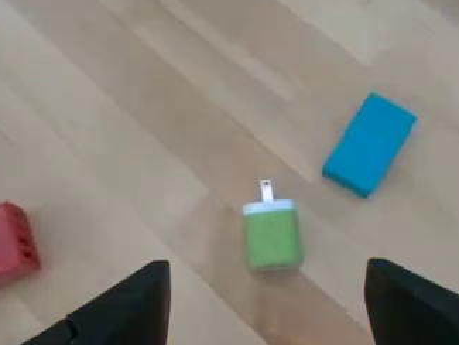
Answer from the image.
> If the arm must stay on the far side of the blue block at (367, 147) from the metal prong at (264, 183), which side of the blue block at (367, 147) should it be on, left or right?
Right.
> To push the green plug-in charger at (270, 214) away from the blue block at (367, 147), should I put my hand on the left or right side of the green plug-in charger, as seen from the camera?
Right.
